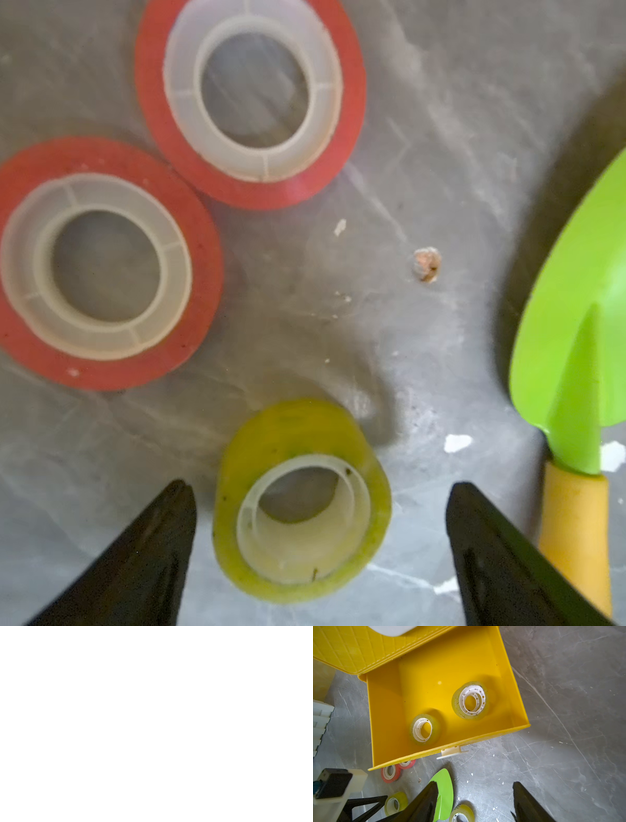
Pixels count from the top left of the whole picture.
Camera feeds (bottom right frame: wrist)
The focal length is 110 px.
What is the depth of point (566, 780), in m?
0.197
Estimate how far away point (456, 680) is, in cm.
18.6
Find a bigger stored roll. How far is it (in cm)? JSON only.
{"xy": [456, 705], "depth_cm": 16.2}
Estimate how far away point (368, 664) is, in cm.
13.4
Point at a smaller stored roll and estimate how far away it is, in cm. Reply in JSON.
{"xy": [437, 727], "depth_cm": 17.6}
